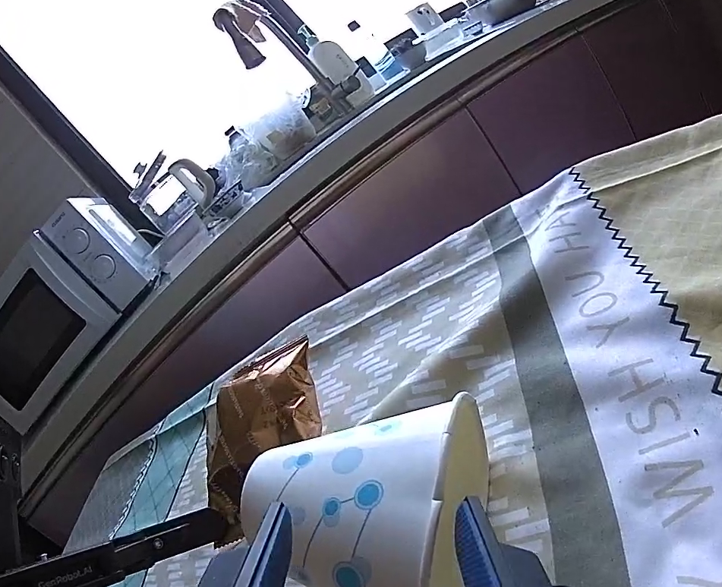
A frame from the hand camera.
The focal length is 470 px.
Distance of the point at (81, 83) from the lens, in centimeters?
108.2 cm.
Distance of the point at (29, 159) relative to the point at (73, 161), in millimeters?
130 mm.
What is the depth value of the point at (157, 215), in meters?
1.072 m.
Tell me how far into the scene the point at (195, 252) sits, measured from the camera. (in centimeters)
70.4 cm.
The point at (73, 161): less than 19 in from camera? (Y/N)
N.
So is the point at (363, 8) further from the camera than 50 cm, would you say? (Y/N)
Y.
